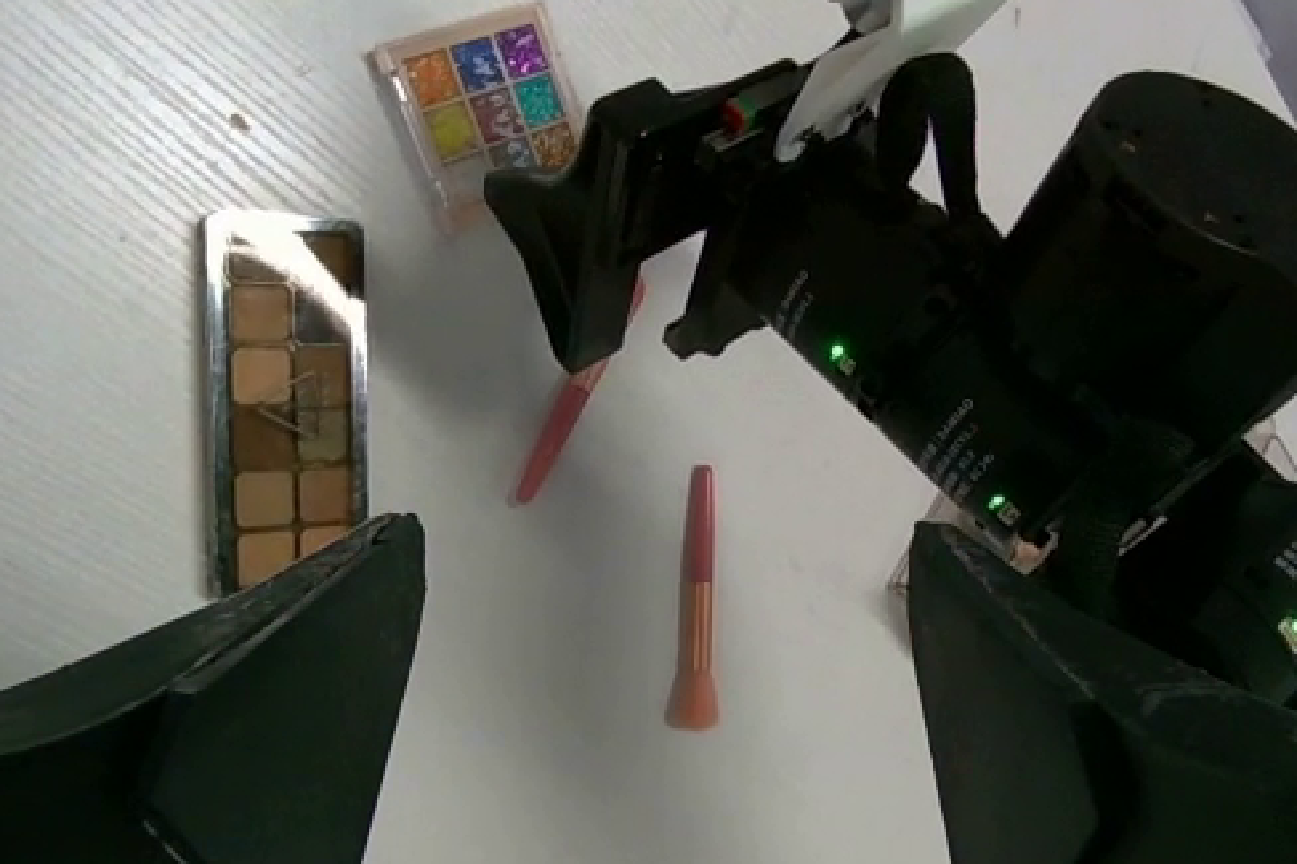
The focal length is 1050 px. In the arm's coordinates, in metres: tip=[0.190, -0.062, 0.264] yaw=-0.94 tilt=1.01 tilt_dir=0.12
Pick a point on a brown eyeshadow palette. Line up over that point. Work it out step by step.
Brown eyeshadow palette: pixel (283, 277)
Where the gripper would land: (236, 441)
Offset right in the image ≈ 0.017 m
Offset up in the image ≈ 0.055 m
Image right, in the arm's axes = (cos(yaw), sin(yaw)) = (cos(-0.94), sin(-0.94)) = (0.590, -0.808)
Image up, in the arm's axes = (-sin(yaw), cos(yaw)) = (0.808, 0.590)
Move = offset right × image right + offset up × image up = 0.017 × (0.590, -0.808) + 0.055 × (0.808, 0.590) = (0.054, 0.019) m
New position = tip + move = (0.190, -0.062) + (0.054, 0.019) = (0.244, -0.043) m
Length of the move = √(0.054² + 0.019²) = 0.057 m
Lined up already (within 0.02 m)? 0.057 ≥ 0.02, so no
